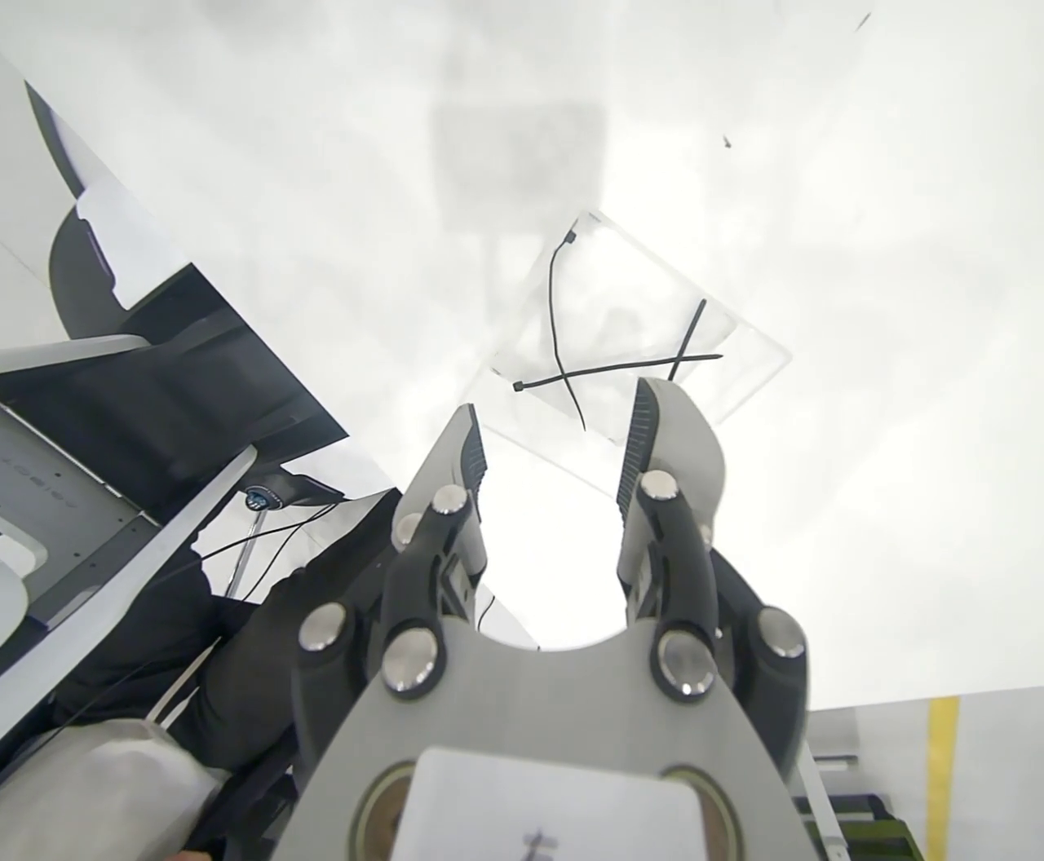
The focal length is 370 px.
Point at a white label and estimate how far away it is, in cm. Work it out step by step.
Position in the image: (469, 805)
Edge pixels: (406, 804), (699, 804)
Apparent size = 699 - 406 = 293 px
Physical size ≈ 3.6 cm
Distance = focal length × physical size / apparent size = 370 × 3.6 / 293 = 4.5 cm
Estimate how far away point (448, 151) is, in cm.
14.4
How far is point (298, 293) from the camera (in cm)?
17.7
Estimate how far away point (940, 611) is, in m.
0.241
